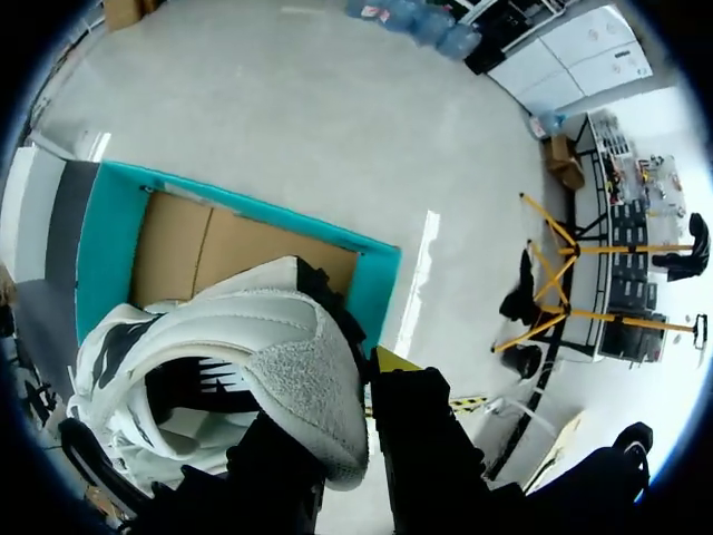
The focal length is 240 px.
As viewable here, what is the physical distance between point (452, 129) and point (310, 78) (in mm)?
1025

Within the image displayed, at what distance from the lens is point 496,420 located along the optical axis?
1.601 m

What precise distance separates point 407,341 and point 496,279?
81.3 cm

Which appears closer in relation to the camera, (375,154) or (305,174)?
(305,174)

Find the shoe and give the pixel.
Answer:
(240, 340)

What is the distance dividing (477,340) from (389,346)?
2.301ft

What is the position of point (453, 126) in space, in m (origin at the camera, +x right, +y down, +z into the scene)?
(0.686, -0.983, 1.397)

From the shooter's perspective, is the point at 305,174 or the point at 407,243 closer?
the point at 305,174

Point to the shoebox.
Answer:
(106, 239)

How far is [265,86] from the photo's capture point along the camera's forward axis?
1.020m

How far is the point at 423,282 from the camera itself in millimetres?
1322

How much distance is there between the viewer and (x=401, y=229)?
4.167ft

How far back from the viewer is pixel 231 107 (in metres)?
0.972

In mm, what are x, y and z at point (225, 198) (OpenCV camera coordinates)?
(-142, -68, 217)

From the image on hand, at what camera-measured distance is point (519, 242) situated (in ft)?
5.193

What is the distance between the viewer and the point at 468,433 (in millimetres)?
1497

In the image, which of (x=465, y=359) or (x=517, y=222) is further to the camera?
(x=517, y=222)

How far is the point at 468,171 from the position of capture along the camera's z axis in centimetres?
141.7

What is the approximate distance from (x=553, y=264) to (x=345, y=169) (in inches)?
84.77
